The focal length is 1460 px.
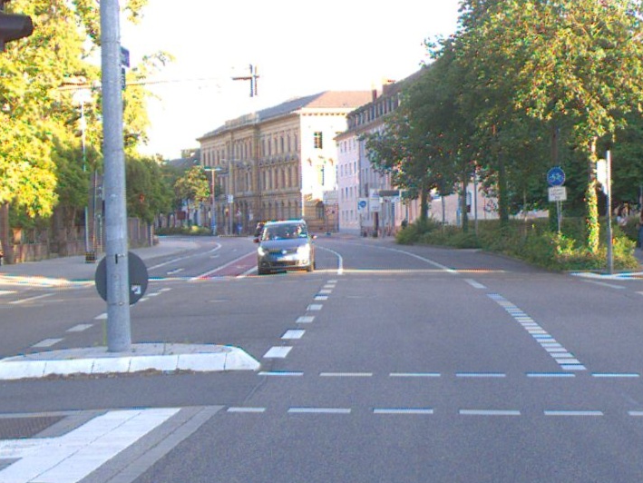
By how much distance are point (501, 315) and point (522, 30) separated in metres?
19.7

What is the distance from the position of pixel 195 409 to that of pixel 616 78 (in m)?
31.8

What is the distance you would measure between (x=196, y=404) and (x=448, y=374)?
3.30 m

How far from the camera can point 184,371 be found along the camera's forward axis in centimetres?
1548

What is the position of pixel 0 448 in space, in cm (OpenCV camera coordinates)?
(-220, 135, 1032)

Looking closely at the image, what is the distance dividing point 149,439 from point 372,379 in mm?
4342

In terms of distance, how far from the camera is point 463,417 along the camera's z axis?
11.6 m

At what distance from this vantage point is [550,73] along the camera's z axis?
41119 mm

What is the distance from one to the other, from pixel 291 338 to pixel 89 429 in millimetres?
8842

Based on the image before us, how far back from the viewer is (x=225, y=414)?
38.9 ft

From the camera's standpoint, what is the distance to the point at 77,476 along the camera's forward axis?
9.01 m

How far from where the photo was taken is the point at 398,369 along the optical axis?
1543 cm

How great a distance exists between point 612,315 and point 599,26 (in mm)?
24563

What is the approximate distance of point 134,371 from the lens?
51.1ft

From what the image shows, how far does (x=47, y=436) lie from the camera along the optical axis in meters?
10.9

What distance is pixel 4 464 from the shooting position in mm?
9555

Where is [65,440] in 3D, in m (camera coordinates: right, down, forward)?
(-1.78, 1.33, 10.48)

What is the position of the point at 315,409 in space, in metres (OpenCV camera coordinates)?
(-0.05, 1.32, 12.16)
